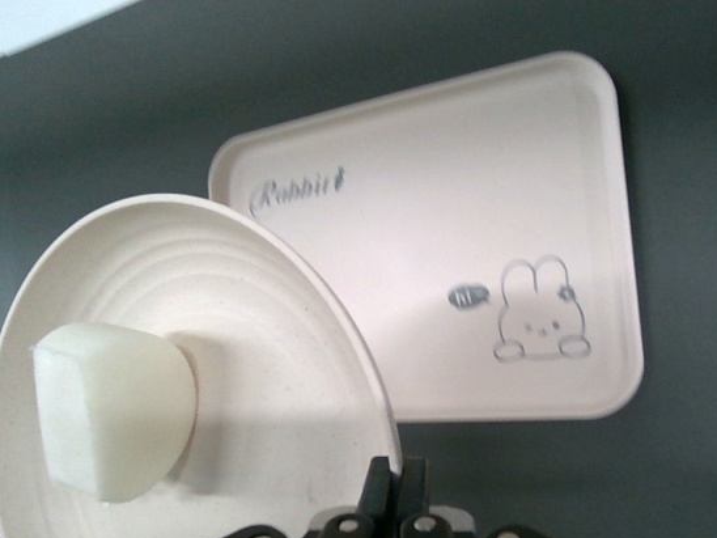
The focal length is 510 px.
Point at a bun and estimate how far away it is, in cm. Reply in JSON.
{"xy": [115, 410], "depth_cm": 16.1}
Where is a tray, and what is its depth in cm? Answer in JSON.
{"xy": [445, 236], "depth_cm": 33.9}
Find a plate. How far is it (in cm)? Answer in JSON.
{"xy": [288, 432], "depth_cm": 18.4}
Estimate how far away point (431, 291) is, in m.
0.342
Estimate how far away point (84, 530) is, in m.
0.212
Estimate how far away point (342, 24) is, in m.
0.371
